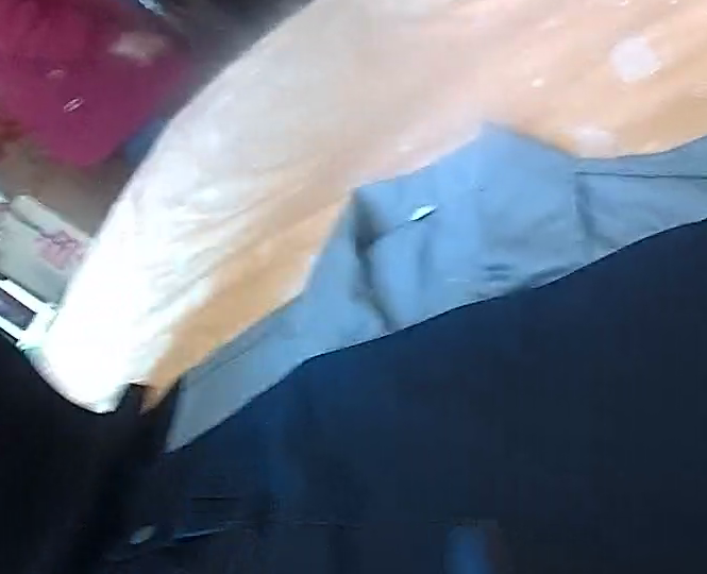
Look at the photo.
The depth of the red coat at column 33, row 31 is 56.2 inches.
The depth of point column 402, row 19 is 29.1 inches.
The depth of point column 199, row 173 is 36.6 inches.
